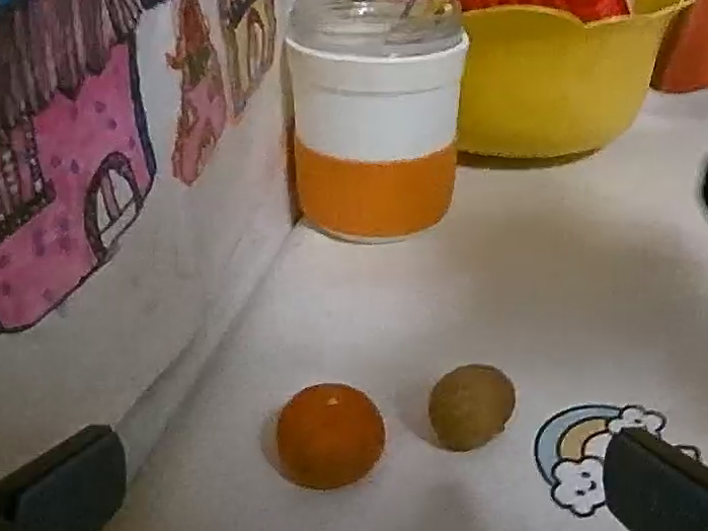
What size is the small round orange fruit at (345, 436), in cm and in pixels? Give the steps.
True size ≈ 3.2 cm
Opposite edges: (277, 436), (384, 436)
Size in pixels = 384 - 277 = 107 px
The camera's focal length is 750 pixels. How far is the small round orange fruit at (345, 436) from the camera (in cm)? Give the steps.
Depth = focal length × true size / size in pixels = 750 × 3.2 / 107 = 22.4 cm
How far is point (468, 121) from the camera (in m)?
0.403
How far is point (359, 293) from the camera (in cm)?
31.5
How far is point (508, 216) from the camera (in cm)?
37.9
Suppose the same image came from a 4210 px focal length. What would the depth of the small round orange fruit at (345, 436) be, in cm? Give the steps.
Depth = focal length × true size / size in pixels = 4210 × 3.2 / 107 = 125.9 cm
